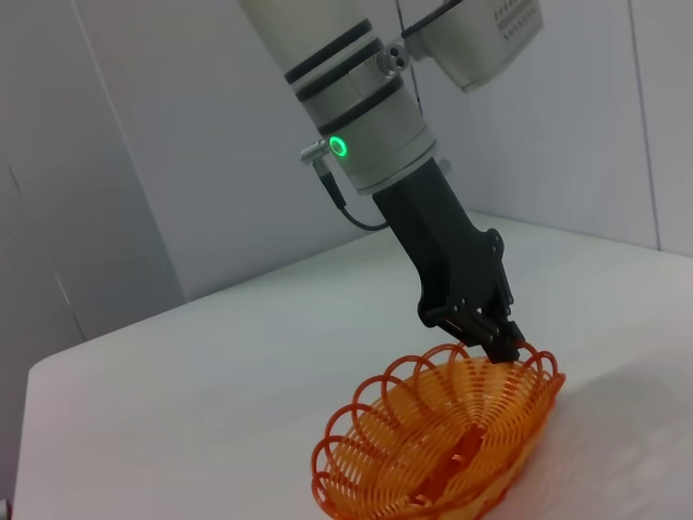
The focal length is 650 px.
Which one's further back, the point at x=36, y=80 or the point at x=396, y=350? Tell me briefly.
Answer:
I think the point at x=36, y=80.
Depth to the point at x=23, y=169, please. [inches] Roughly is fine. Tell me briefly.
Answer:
Its depth is about 39in.
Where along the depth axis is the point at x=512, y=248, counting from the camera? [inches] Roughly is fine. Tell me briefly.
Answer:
31in from the camera.
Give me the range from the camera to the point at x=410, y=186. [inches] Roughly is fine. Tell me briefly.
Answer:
16in or so.
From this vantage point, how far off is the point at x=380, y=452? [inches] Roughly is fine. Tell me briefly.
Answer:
It's 17in away.
